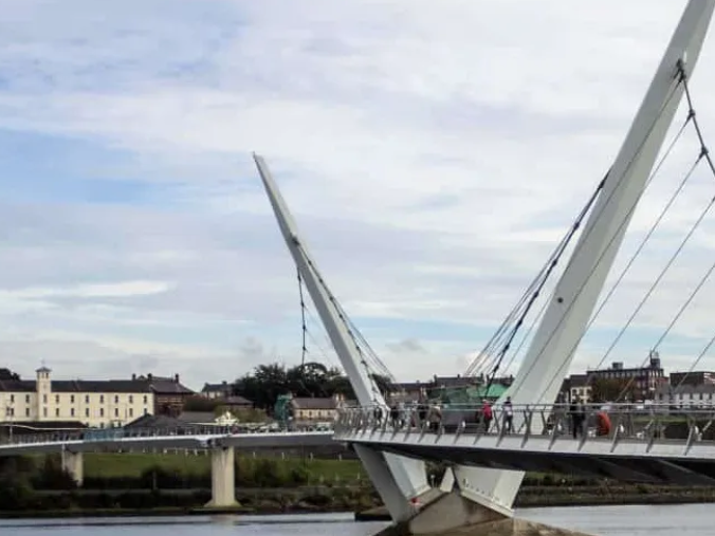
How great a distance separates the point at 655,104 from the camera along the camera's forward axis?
55.7 meters

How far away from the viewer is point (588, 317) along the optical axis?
58.3 meters

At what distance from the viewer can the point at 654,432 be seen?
41474mm

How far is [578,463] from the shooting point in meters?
43.7

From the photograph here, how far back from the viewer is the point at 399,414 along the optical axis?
199 ft

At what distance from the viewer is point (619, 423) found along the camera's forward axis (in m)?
43.2

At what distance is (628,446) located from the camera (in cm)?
4120

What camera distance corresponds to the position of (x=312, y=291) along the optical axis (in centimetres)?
7410

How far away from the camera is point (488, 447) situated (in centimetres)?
4880
